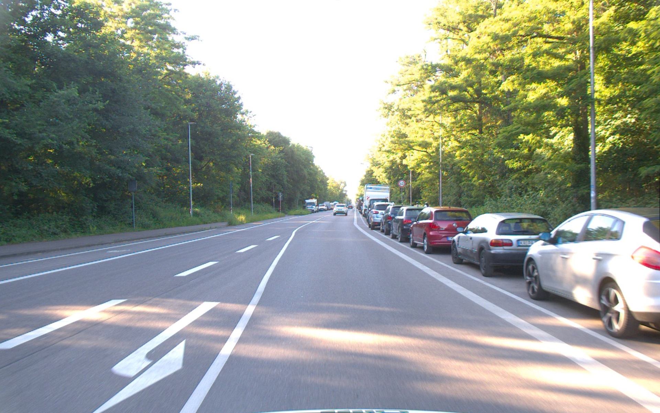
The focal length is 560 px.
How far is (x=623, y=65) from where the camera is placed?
1990 centimetres

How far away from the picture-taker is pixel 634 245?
256 inches

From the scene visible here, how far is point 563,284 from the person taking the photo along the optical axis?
820cm

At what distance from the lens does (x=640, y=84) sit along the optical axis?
1819cm

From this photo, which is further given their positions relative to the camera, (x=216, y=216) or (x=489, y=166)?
(x=216, y=216)

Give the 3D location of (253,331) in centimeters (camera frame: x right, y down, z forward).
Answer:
(-100, 149, 677)

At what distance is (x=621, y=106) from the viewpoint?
21.1m

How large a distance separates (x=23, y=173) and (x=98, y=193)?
7800 mm

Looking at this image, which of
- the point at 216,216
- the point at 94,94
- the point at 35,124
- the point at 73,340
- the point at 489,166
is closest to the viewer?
the point at 73,340

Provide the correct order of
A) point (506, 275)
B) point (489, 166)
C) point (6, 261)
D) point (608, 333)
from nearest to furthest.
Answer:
point (608, 333), point (506, 275), point (6, 261), point (489, 166)

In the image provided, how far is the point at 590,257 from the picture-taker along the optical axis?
7.39 m

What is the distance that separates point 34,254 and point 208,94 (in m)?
38.4

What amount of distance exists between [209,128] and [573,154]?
41.3 m

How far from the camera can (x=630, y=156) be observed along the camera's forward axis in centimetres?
2062

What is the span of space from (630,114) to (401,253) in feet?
35.0

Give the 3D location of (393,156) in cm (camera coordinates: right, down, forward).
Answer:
(647, -498, 6234)

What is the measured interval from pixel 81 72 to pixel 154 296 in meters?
24.4

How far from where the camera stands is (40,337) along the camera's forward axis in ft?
20.9

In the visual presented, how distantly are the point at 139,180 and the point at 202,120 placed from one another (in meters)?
21.9

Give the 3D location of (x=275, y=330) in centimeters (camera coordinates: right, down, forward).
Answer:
(-74, 150, 685)

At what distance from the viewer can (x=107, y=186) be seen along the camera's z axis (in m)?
34.7

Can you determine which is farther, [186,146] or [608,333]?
[186,146]

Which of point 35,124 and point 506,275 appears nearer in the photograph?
point 506,275
